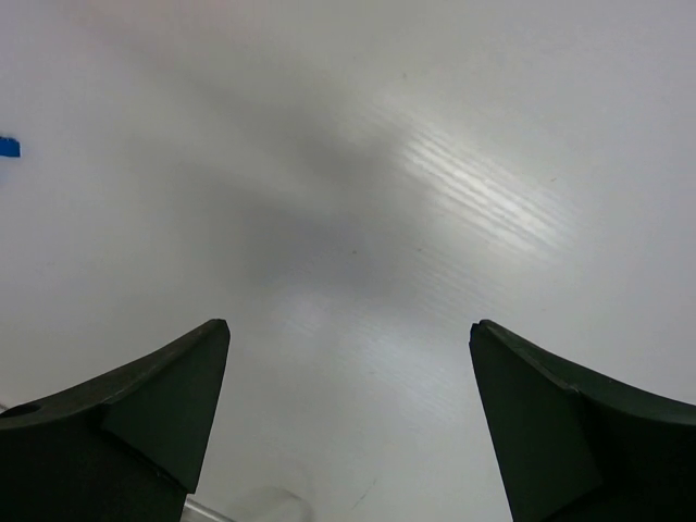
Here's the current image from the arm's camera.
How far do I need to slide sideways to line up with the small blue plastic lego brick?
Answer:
Around 0.212 m to the left.
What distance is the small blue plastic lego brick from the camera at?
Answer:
Approximately 0.265 m.
